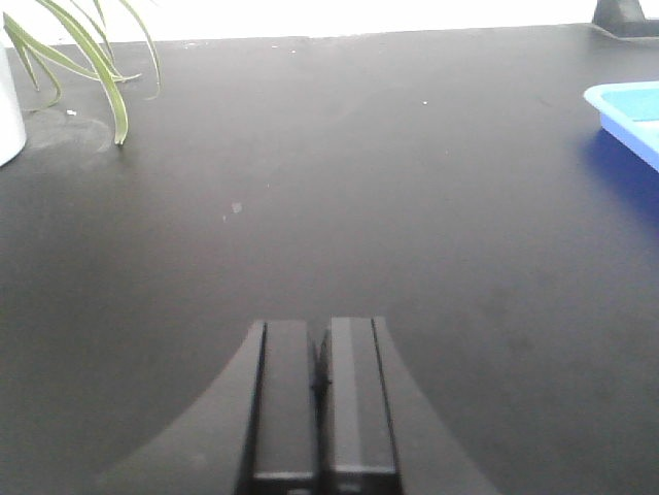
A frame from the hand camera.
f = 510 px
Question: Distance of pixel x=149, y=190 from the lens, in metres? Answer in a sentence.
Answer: From the viewpoint of this photo, pixel x=149, y=190 is 0.43 m away.

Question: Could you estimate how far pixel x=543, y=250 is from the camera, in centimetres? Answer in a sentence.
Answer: Pixel x=543, y=250 is at a depth of 35 cm.

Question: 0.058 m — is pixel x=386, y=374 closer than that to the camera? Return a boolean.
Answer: false

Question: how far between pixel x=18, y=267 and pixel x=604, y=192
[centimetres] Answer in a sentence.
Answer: Pixel x=604, y=192 lies at a distance from pixel x=18, y=267 of about 44 cm.

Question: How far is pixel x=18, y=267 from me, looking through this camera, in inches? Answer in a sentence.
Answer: Pixel x=18, y=267 is at a depth of 14 in.

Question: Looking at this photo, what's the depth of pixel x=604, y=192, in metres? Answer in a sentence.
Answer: Pixel x=604, y=192 sits 0.40 m from the camera.

